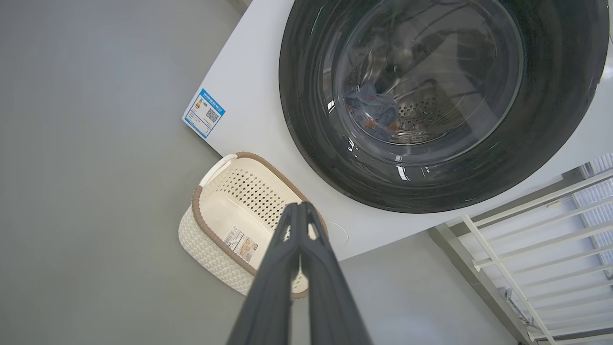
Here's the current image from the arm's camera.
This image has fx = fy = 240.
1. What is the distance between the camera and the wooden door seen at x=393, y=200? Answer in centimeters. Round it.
This image doesn't seem to have a wooden door in it.
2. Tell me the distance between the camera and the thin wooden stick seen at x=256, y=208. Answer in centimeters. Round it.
I don't see any thin wooden stick in this image.
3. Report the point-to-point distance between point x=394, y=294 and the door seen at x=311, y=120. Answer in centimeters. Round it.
76 cm.
